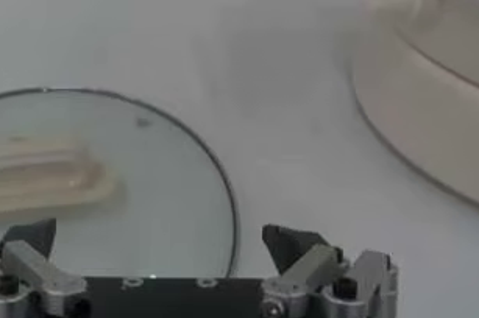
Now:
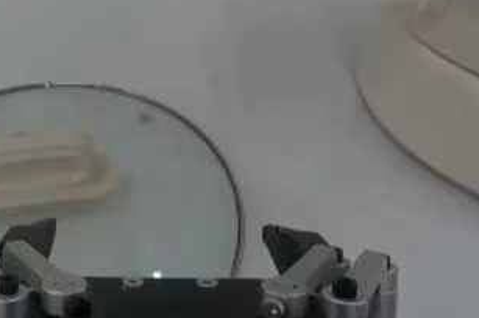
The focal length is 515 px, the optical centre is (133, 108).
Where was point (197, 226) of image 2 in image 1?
[193, 231]
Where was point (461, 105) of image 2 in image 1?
[454, 111]
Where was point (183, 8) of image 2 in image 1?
[180, 13]
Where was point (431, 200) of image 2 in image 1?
[425, 205]
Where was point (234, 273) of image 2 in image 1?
[231, 274]
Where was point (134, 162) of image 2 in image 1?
[131, 167]
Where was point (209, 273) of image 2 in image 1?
[208, 274]
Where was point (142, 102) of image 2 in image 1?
[139, 106]
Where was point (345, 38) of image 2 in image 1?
[341, 43]
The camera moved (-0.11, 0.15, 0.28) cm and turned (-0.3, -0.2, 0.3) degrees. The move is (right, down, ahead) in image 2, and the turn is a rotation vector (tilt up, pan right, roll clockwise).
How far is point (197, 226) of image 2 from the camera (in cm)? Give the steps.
In image 1: (193, 231)
Lens distortion: small
Corrected for the turn = (193, 231) rotated by (0.3, 0.2, -0.3) degrees = (195, 228)
Parallax in x = 195 - 197 = -2 px, too small to triangulate
Depth by eye ≈ 34.4 cm
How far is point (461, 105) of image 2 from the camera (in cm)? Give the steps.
In image 1: (454, 111)
Lens distortion: small
Corrected for the turn = (454, 111) rotated by (0.3, 0.2, -0.3) degrees = (457, 107)
Parallax in x = 457 - 461 = -4 px, too small to triangulate
Depth by eye ≈ 33.7 cm
